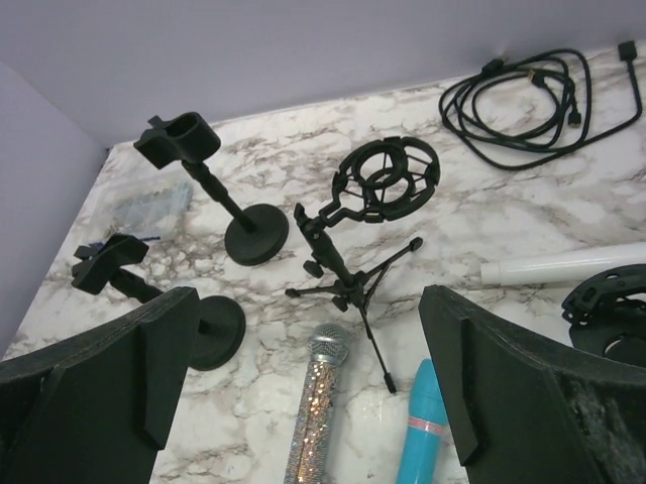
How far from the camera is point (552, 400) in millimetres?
65

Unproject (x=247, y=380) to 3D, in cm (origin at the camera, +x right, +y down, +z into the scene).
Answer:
(-10.2, 17.9, 51.9)

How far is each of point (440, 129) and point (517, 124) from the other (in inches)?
4.33

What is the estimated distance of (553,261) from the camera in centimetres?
43.3

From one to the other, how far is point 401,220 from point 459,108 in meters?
0.216

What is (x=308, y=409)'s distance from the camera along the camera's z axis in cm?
43.1

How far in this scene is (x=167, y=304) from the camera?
0.404ft

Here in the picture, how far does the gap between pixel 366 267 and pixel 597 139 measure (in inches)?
13.67

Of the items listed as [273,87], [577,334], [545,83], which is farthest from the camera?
[273,87]

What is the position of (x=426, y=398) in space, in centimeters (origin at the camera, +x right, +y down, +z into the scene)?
(10.1, 15.4, 39.4)

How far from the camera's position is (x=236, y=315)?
56.2cm

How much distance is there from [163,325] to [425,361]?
355 mm

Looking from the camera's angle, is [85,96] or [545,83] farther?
[85,96]

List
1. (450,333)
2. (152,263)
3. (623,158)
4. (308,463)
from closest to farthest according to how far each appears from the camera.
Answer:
(450,333), (308,463), (623,158), (152,263)

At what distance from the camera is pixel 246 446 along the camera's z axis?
47.6cm

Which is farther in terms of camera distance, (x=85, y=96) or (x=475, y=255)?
(x=85, y=96)

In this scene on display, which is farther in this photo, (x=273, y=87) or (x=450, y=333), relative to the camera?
(x=273, y=87)

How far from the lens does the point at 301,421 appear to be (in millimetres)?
429

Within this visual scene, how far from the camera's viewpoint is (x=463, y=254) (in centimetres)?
50.5

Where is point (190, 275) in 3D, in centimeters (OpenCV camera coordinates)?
(-22.2, 5.2, 64.9)

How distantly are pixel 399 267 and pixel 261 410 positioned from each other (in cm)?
25.3

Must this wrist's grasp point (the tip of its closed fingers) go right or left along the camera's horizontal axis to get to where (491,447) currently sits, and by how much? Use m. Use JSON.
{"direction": "right", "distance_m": 0.044}

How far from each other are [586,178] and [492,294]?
0.200m

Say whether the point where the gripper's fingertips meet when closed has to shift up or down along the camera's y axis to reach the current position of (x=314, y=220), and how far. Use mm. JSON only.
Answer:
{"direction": "up", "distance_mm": 41}

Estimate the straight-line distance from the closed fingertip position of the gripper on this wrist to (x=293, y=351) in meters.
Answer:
0.390

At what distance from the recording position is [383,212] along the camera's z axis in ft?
1.131

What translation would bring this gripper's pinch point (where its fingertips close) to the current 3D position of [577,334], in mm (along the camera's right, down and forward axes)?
(190, 46, 138)
